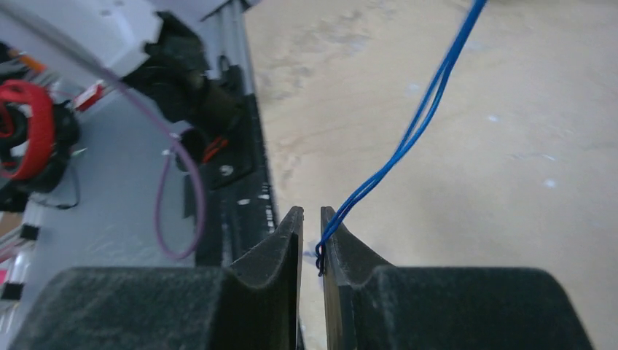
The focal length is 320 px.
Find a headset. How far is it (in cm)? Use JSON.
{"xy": [39, 123], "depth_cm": 57.7}
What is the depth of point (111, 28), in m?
0.283
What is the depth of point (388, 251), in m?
0.273
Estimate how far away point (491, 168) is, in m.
0.258
